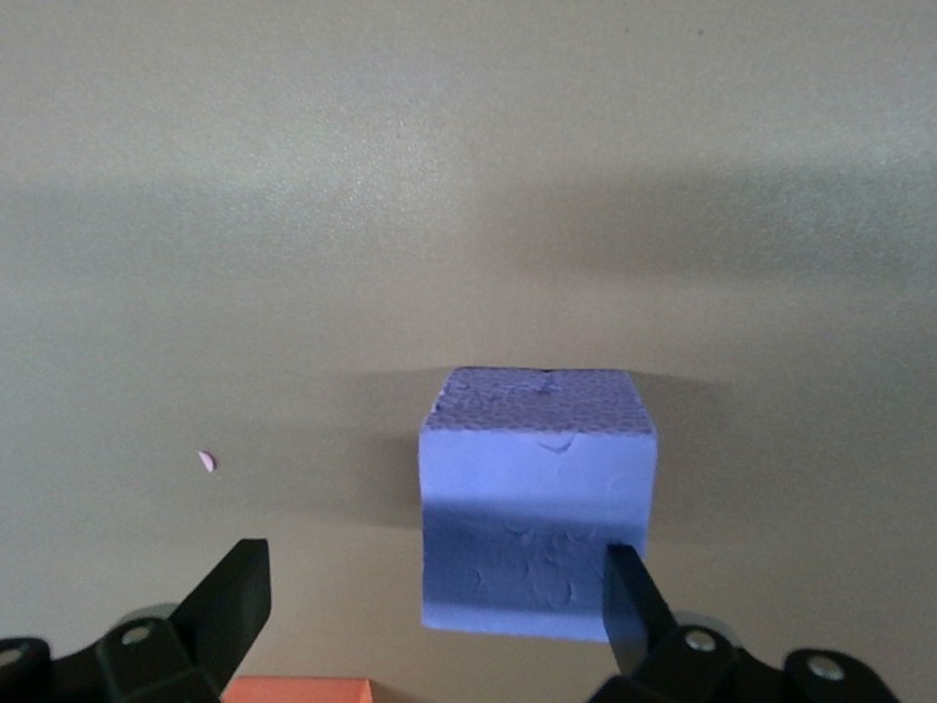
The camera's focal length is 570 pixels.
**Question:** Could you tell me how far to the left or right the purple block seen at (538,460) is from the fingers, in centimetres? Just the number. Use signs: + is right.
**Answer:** 2.7

